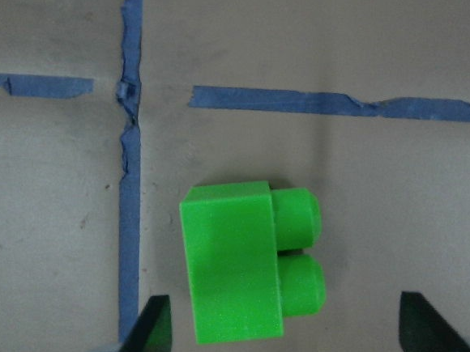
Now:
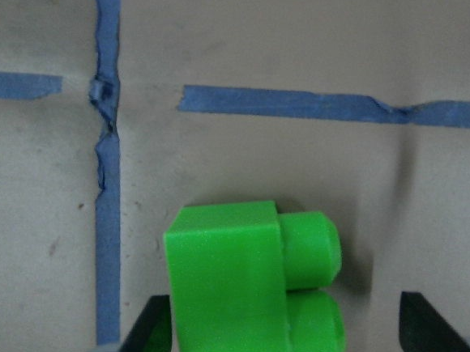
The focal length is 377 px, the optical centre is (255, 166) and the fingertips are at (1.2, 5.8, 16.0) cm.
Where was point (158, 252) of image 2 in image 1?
[171, 225]
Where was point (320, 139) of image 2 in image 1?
[305, 129]
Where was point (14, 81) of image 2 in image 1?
[54, 83]
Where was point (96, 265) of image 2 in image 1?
[119, 237]
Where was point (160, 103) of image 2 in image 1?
[174, 101]
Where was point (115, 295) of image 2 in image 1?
[135, 263]
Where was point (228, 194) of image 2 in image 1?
[230, 176]
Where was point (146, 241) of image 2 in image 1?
[161, 216]
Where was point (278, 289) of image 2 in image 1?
[270, 249]
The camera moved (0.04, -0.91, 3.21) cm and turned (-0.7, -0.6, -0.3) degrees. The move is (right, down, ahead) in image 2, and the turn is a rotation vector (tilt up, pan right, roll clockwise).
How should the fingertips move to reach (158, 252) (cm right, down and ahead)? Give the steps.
Same point in image 1: (171, 225)
Lens distortion: small
Without the rotation = (171, 225) rotated by (0.7, 0.6, 0.3) degrees = (175, 220)
Disparity in y = 220 - 252 = -32 px
Pixels from centre = 220 - 166 = 54 px
Depth = (focal length × move down - pixels from centre × move ahead) / disparity = (377 × (-0.91) - 54 × 3.21) / (-32) = (-343.07 - 173.34) / (-32) = -516.41 / (-32) = 16.1 cm
Right of the camera = (x - centre x) × depth / focal length = (158 - 255) × 16.1 / 377 = -4.1 cm
Down from the camera = (y - centre y) × depth / focal length = (252 - 166) × 16.1 / 377 = 3.7 cm
From the fingertips = (right, down, depth) - fingertips = (-4.1, 3.7, 16.1) - (1.2, 5.8, 16.0) = (-5.3, -2.1, 0.1) cm
Is that point where the fingertips would close? no
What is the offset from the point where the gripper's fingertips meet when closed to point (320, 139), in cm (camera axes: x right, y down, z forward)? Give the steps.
Same point in image 1: (305, 129)
Lens distortion: small, but there's too little parallax to triangulate reliably
Depth by eye ≈ 14.7 cm
Right of the camera = (x - centre x) × depth / focal length = (320 - 255) × 14.7 / 377 = 2.5 cm
Down from the camera = (y - centre y) × depth / focal length = (139 - 166) × 14.7 / 377 = -1.1 cm
From the fingertips = (right, down, depth) - fingertips = (2.5, -1.1, 14.7) - (1.2, 5.8, 16.0) = (1.3, -6.9, -1.3) cm
Is that point where the fingertips would close? no
